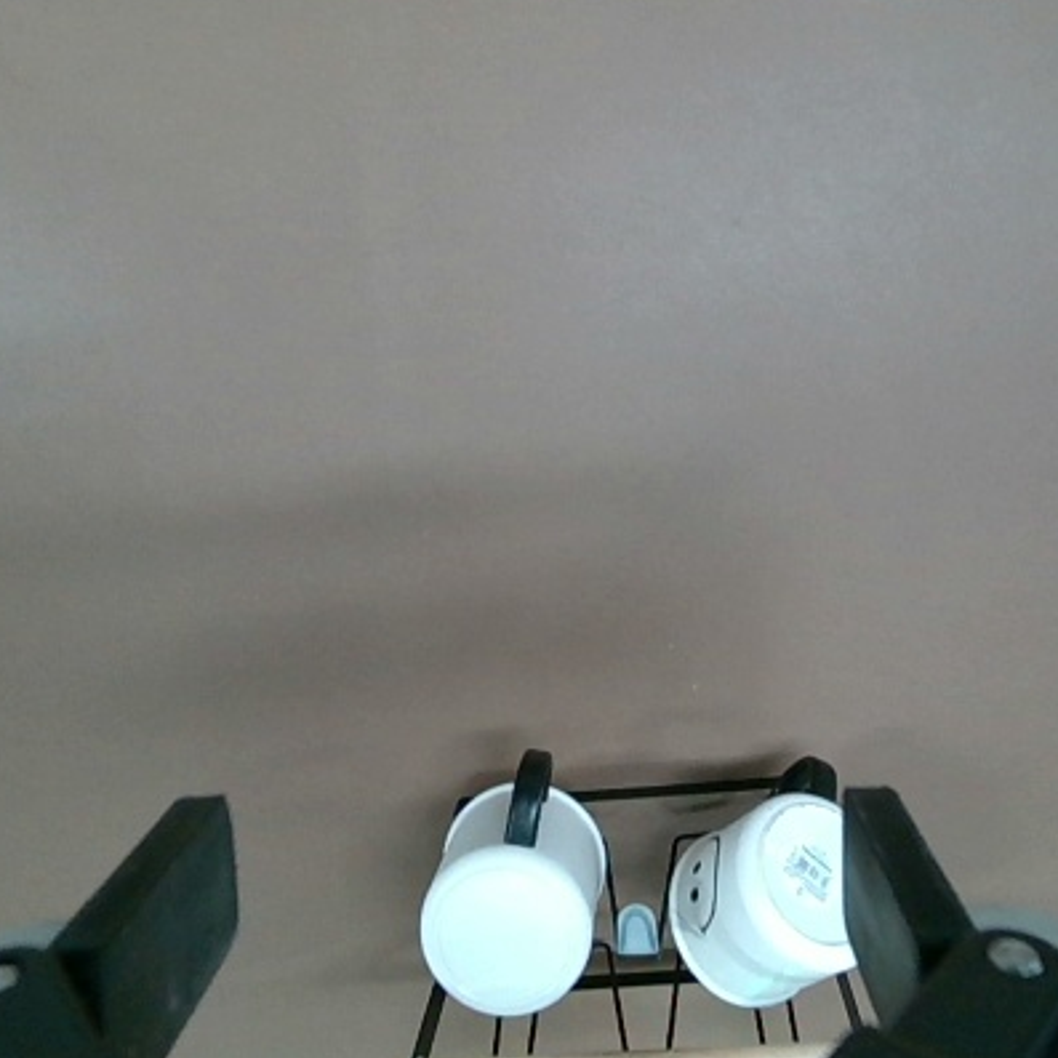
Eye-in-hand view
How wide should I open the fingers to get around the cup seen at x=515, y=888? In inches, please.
3.2 inches
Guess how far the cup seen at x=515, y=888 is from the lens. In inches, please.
20.0 inches
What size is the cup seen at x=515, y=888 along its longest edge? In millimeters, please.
116 millimeters
